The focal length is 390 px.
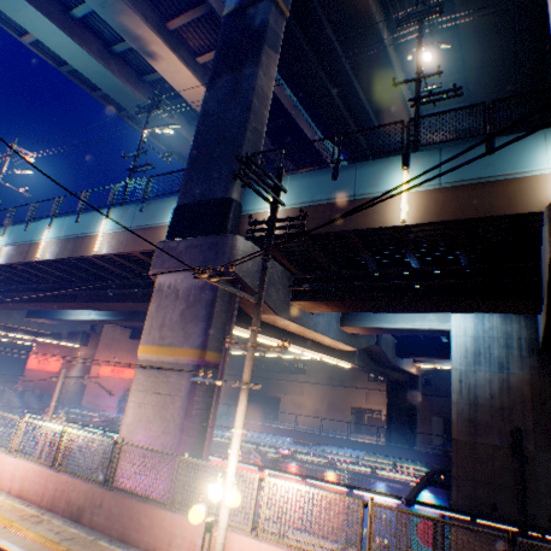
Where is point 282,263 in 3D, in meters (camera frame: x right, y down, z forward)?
(0.40, -0.58, 17.37)

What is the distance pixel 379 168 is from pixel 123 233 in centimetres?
1264

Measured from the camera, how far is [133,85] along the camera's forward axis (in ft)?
93.5

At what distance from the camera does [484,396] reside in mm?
16386

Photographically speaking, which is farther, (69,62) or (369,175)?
(69,62)

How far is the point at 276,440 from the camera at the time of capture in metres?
26.6

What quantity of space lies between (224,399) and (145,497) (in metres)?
55.3

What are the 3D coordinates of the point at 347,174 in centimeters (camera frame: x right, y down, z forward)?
(257, -356, 1315)

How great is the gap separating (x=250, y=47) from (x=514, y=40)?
53.7ft

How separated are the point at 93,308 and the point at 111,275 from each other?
477 cm

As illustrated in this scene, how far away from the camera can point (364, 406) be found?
168ft

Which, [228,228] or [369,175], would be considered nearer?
[369,175]

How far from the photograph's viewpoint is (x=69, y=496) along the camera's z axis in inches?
475

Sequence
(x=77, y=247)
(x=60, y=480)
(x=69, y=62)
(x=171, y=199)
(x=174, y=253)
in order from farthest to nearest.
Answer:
(x=69, y=62)
(x=77, y=247)
(x=171, y=199)
(x=174, y=253)
(x=60, y=480)

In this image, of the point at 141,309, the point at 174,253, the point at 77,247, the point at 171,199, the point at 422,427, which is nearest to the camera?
the point at 174,253

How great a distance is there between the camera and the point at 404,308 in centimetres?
1532

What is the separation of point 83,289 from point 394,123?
21.5 metres

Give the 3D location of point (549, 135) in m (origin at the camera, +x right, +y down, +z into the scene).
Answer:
(7.62, -3.90, 9.86)

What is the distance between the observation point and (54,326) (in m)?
41.0

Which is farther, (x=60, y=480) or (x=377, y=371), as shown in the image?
(x=377, y=371)

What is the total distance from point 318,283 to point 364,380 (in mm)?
40148

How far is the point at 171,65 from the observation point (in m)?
25.3

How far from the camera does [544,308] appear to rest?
1094 cm
